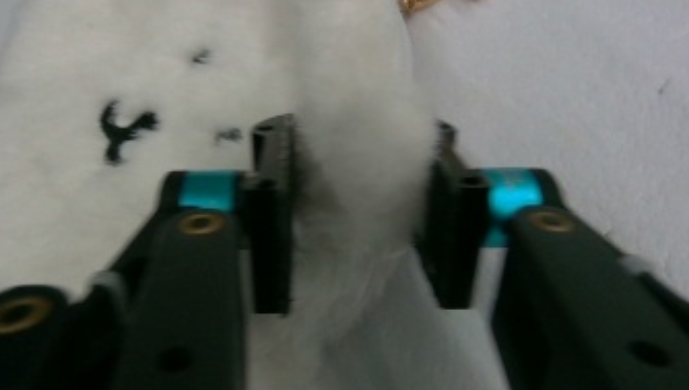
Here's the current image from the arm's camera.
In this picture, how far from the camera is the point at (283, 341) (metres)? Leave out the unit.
0.099
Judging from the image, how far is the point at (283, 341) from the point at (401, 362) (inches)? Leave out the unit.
1.1
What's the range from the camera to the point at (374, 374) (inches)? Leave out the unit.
4.2
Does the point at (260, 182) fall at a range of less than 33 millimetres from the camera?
No.
